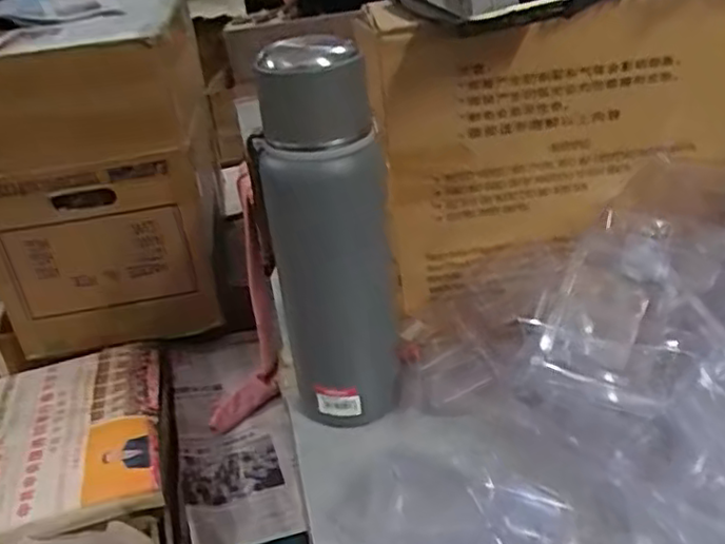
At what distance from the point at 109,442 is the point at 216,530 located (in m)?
0.197

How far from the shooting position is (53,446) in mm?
996

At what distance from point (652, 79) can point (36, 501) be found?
0.859m

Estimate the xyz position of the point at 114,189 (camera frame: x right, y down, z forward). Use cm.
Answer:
(-37.2, -12.4, 106.3)

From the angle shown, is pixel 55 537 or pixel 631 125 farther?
pixel 55 537

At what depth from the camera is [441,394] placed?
516 millimetres

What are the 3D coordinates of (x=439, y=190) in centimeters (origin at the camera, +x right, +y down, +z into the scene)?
(6.0, -6.4, 55.3)

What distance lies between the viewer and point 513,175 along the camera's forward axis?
547 mm

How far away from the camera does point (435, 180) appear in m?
0.548

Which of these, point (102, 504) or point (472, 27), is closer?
point (472, 27)

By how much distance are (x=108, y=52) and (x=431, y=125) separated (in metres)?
0.651

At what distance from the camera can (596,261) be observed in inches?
19.66

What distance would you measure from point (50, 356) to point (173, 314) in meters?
0.225

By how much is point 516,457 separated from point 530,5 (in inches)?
11.60

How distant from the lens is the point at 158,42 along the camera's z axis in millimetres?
987

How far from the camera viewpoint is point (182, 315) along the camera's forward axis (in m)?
1.203

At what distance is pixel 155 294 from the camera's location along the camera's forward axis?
1.182 m

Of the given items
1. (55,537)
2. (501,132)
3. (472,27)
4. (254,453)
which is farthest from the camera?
(254,453)

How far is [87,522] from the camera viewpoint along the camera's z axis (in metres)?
0.909

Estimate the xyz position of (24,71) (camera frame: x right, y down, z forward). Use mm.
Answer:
(-471, -280, 989)

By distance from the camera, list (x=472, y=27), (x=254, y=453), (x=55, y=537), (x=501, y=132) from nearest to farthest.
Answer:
(x=472, y=27)
(x=501, y=132)
(x=55, y=537)
(x=254, y=453)

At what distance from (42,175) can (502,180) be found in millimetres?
767

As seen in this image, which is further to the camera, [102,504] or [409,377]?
[102,504]
